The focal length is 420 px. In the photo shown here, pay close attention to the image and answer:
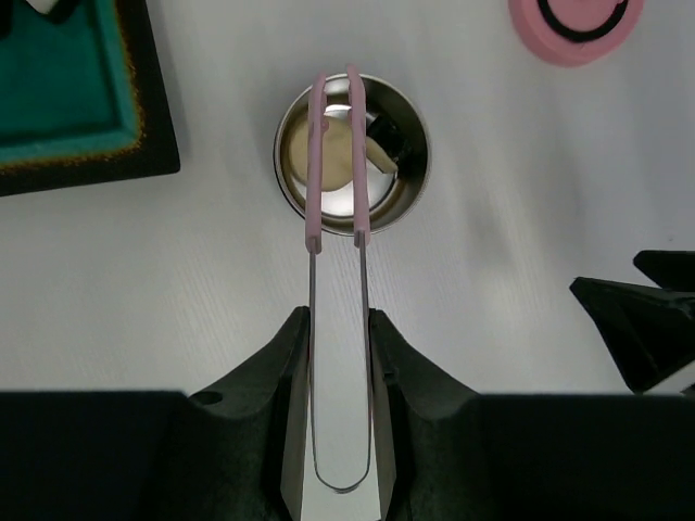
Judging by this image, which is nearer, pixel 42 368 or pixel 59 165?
pixel 59 165

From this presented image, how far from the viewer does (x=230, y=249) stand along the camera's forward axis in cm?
36.7

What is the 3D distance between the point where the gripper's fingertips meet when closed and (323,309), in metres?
0.240

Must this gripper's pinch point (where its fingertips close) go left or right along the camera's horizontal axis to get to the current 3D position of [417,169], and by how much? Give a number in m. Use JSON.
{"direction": "right", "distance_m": 0.057}

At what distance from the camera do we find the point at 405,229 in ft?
1.277

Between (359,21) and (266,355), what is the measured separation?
348 mm

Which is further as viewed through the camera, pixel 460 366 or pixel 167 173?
pixel 460 366

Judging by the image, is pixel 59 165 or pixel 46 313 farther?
pixel 46 313

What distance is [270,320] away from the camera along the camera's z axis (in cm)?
38.1

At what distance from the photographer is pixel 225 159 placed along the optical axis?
357 mm

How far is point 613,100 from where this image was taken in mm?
404

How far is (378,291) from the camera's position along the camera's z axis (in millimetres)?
393

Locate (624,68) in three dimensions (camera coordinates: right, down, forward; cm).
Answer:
(26.5, -18.8, 40.2)

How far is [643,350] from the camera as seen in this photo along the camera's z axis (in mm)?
247

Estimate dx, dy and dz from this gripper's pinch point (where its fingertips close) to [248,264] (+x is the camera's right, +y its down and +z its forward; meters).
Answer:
(-0.087, -0.019, 0.222)

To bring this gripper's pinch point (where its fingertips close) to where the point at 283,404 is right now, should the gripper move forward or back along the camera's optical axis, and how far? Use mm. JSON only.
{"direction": "back", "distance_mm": 80}

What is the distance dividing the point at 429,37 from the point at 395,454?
38.8 centimetres

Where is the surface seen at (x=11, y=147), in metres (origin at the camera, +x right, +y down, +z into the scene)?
(-0.258, -0.090, 0.320)

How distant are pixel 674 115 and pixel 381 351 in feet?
1.563

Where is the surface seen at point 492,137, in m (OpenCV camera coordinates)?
(0.133, -0.118, 0.390)

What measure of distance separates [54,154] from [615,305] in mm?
410

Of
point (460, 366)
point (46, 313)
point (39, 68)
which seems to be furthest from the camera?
point (460, 366)

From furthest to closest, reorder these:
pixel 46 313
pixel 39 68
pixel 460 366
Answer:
pixel 460 366
pixel 46 313
pixel 39 68

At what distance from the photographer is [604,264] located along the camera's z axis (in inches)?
16.77

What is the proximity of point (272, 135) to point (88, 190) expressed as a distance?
0.157 meters

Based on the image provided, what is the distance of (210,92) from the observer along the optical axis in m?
0.348

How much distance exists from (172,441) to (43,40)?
1.319ft
